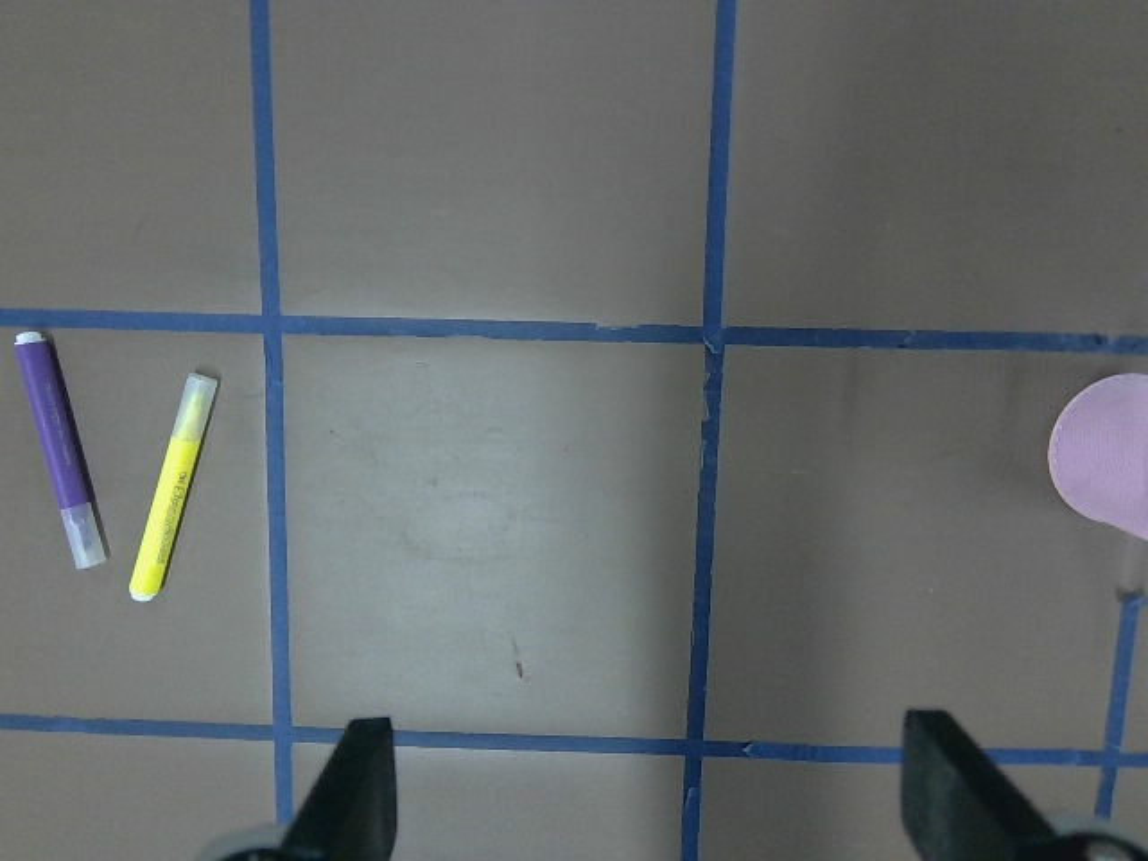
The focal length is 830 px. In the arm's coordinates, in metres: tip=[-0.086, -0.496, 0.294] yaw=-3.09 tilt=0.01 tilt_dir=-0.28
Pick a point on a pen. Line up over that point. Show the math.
Pen: at (176, 470)
Spot straight below the gripper: (612, 477)
Offset right in the image ≈ -0.241 m
Offset up in the image ≈ 0.008 m
Image right, in the arm's axes = (cos(yaw), sin(yaw)) = (cos(-3.09), sin(-3.09)) = (-0.999, -0.052)
Image up, in the arm's axes = (-sin(yaw), cos(yaw)) = (0.052, -0.999)
Move = offset right × image right + offset up × image up = -0.241 × (-0.999, -0.052) + 0.008 × (0.052, -0.999) = (0.241, 0.005) m
Goal = tip + move = (-0.086, -0.496) + (0.241, 0.005) = (0.155, -0.491) m
Length of the move = √(0.241² + 0.005²) = 0.241 m
Already lined up (within 0.02 m)? 0.241 ≥ 0.02, so no
